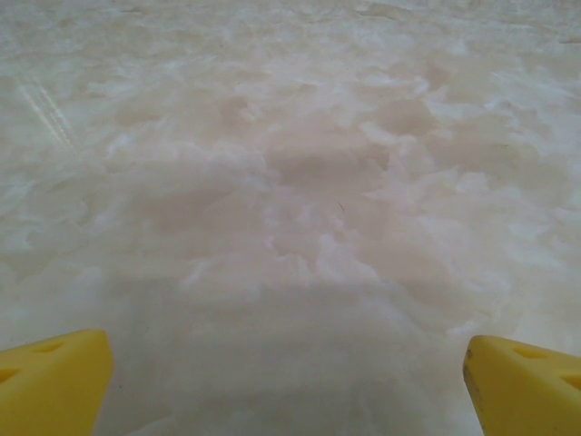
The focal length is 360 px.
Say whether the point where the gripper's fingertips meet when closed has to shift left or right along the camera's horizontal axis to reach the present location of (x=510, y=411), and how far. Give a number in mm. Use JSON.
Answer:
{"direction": "right", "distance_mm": 48}

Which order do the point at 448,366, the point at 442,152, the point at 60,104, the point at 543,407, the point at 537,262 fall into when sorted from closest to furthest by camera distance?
1. the point at 543,407
2. the point at 448,366
3. the point at 537,262
4. the point at 442,152
5. the point at 60,104

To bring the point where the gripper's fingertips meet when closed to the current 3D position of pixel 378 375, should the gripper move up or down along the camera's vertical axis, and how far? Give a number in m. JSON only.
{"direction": "down", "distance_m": 0.026}

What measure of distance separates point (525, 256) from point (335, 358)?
10.4cm

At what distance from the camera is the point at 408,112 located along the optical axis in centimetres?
23.1

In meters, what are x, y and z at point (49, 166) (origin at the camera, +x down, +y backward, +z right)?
(-0.032, -0.206, -0.137)

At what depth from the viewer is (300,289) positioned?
160 mm

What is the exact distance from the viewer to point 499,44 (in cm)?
27.7

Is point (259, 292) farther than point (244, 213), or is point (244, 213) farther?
point (244, 213)

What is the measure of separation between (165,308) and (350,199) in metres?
0.11

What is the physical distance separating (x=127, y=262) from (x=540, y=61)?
12.35 inches

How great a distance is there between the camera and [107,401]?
0.13 meters

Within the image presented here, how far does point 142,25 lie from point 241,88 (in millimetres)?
130

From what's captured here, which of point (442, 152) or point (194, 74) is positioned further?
point (194, 74)

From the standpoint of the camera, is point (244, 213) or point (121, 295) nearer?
point (121, 295)

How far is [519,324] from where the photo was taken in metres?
0.15

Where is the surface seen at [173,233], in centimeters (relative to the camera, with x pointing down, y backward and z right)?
(0.6, -17.8, -5.5)

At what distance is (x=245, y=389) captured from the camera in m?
0.14

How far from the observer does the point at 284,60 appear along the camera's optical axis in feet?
0.88

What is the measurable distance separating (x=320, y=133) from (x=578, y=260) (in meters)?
0.15

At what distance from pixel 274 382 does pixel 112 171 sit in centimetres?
14.7

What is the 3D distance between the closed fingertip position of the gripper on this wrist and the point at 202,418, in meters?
0.06

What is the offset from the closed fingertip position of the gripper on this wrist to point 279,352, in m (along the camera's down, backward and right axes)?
(0.019, -0.050, -0.003)

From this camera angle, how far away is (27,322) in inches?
5.97

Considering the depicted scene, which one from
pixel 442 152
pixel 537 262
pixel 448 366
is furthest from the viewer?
pixel 442 152

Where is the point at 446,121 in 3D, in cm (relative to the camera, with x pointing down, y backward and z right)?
(-6.3, -22.5, 10.2)

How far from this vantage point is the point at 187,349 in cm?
14.4
